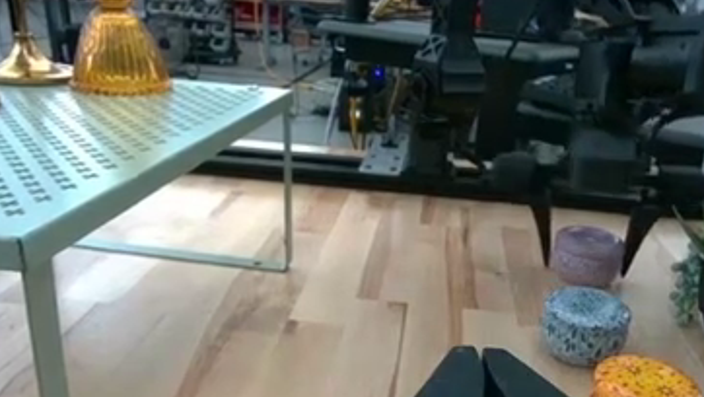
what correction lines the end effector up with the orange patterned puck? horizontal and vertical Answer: 0.12 m to the right, then 0.14 m down.
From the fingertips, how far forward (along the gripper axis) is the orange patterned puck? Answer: About 0.22 m.
